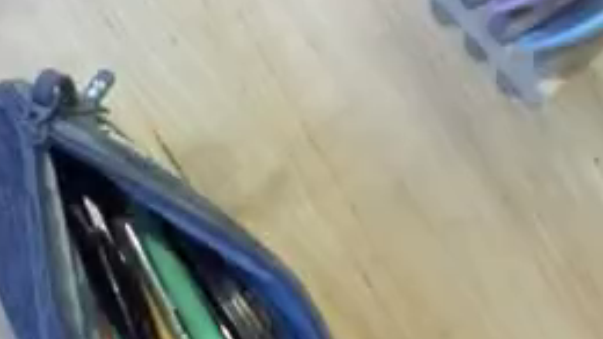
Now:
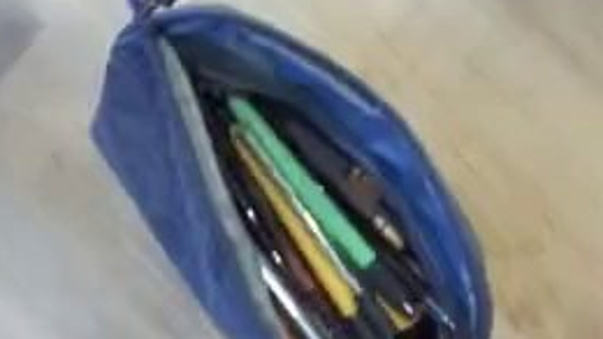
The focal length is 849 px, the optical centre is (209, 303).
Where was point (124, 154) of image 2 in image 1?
out of view
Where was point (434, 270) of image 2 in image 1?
out of view
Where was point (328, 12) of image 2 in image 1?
[253, 93]
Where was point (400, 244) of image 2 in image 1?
out of view
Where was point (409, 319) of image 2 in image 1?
out of view
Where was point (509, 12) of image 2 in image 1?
[448, 131]
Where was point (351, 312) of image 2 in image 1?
out of view
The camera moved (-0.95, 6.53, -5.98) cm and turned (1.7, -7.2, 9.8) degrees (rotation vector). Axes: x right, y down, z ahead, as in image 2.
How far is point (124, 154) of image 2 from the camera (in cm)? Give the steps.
In image 1: out of view, so can't triangulate
Depth by eye: about 43.3 cm
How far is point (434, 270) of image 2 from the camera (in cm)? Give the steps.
In image 1: out of view, so can't triangulate
Depth by eye: about 41.1 cm
